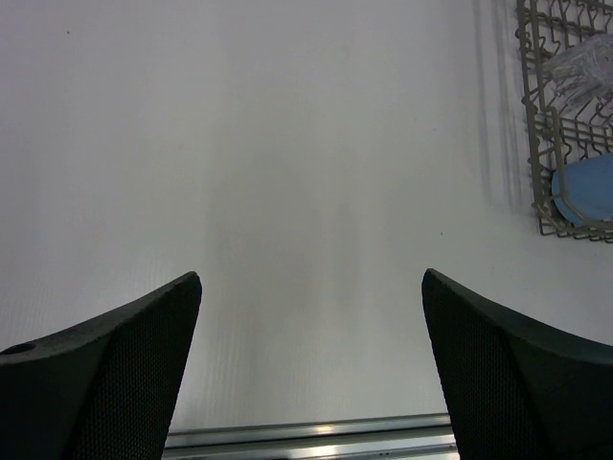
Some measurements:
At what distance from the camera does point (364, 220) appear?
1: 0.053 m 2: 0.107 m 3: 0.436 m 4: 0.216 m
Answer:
3
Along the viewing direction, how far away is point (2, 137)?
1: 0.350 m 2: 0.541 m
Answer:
1
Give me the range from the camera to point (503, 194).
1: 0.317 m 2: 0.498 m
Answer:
2
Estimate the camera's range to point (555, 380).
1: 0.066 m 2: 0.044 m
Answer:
1
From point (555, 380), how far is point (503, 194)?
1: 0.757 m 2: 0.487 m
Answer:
2
